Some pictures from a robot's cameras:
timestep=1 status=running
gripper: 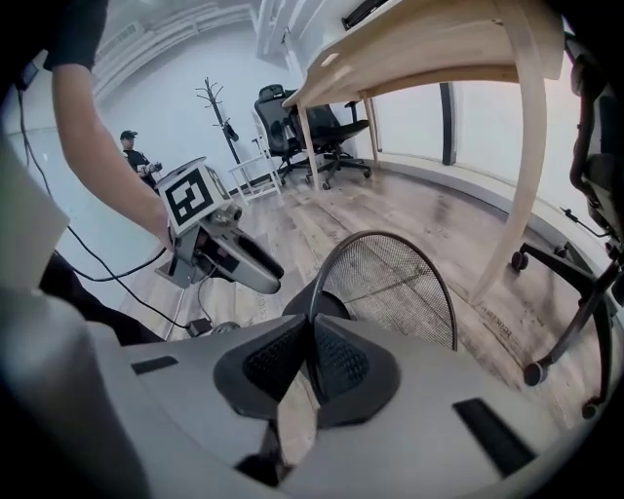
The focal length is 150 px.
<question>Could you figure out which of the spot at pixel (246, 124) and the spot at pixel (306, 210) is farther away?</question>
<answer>That's the spot at pixel (246, 124).</answer>
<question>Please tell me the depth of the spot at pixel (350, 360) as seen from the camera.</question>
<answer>Close to 6.9 cm.</answer>
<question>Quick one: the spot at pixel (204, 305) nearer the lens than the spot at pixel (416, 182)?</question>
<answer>yes</answer>
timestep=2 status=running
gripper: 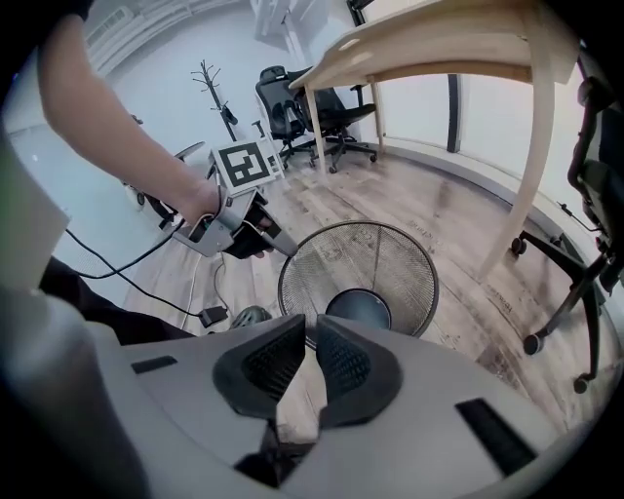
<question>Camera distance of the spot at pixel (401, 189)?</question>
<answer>About 75.9 cm.</answer>
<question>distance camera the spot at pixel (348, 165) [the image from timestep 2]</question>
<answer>Roughly 120.7 cm from the viewpoint.</answer>
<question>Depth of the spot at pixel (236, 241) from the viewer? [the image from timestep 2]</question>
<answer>I'd estimate 21.3 cm.</answer>
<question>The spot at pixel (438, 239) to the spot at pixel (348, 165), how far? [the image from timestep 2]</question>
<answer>~102.5 cm</answer>
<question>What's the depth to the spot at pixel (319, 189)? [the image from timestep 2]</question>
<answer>I'd say 100.6 cm.</answer>
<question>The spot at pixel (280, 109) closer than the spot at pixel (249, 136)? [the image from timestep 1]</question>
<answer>yes</answer>
